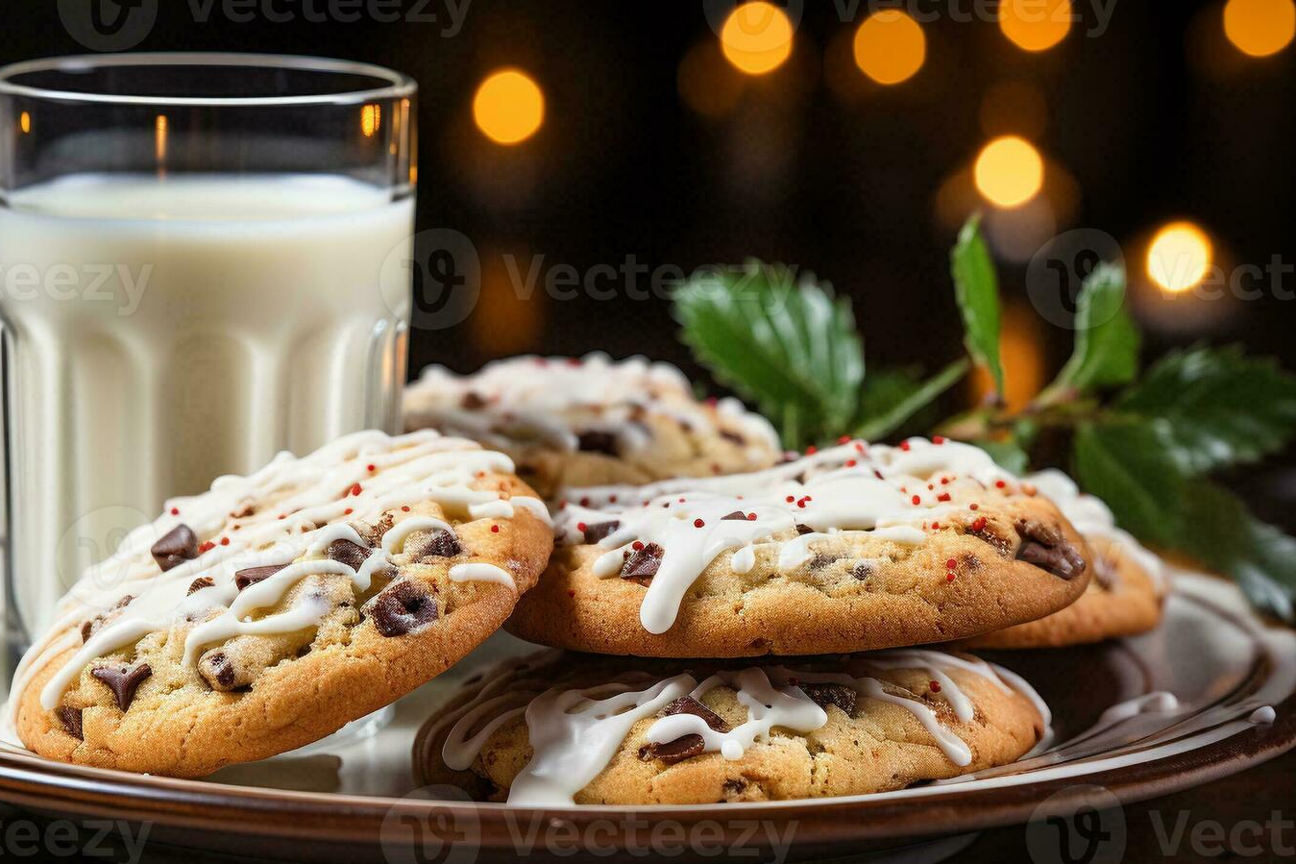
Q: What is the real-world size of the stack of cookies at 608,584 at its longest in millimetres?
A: The overall length of the stack of cookies at 608,584 works out to 156 millimetres.
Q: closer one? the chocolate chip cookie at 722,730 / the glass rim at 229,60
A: Looking at the chocolate chip cookie at 722,730 and the glass rim at 229,60, what sits nearer the lens is the chocolate chip cookie.
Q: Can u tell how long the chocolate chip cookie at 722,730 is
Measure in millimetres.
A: The physical length of the chocolate chip cookie at 722,730 comes to roughly 88 millimetres.
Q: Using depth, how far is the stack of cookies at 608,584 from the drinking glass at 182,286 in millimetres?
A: The distance separating the stack of cookies at 608,584 and the drinking glass at 182,286 is roughly 97 millimetres.
